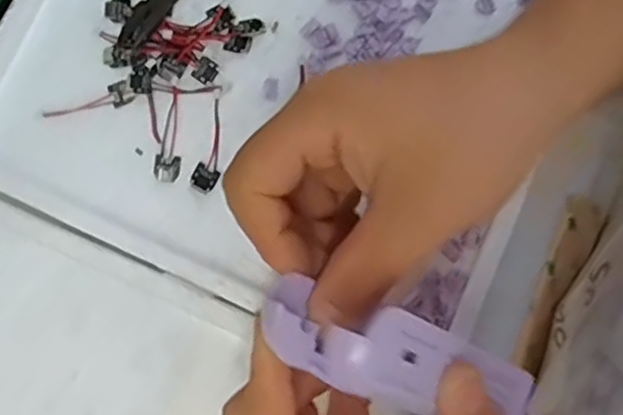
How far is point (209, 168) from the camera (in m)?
0.332
